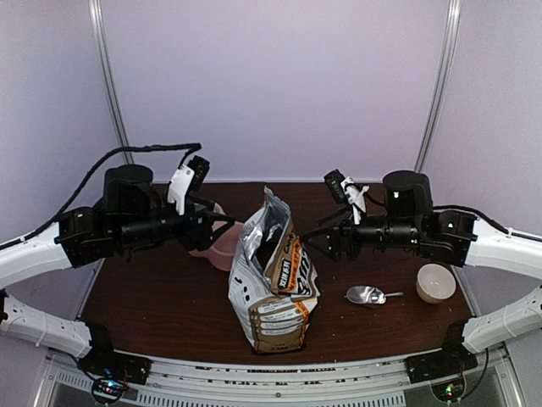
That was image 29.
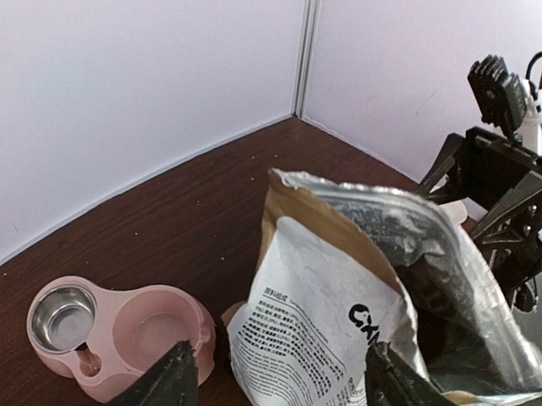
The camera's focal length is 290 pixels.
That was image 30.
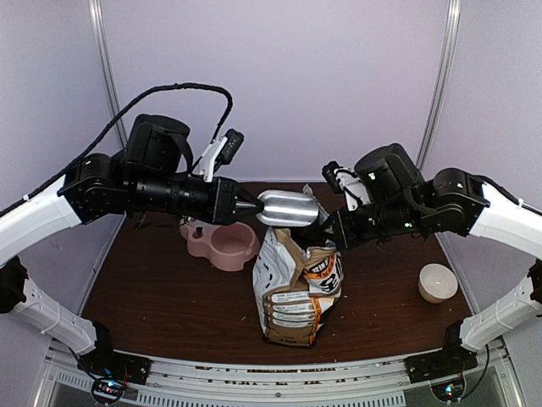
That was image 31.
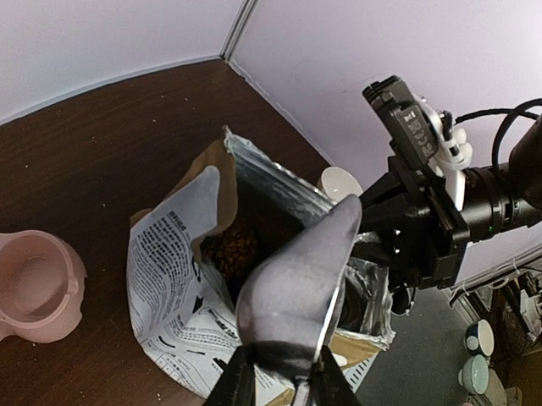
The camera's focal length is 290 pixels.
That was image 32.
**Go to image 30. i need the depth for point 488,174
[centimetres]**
20.9

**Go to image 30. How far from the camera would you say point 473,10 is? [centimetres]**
43.1

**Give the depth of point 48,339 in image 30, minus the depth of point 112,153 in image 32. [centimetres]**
-17.7

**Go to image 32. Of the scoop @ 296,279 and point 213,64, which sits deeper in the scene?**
point 213,64

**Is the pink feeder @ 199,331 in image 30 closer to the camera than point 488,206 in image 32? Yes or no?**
No

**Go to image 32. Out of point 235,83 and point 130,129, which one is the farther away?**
point 235,83

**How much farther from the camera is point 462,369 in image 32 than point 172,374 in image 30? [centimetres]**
48.4

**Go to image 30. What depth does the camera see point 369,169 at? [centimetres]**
71.6

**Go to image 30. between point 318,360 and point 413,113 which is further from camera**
point 413,113

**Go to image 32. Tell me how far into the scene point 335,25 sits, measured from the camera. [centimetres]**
59.3

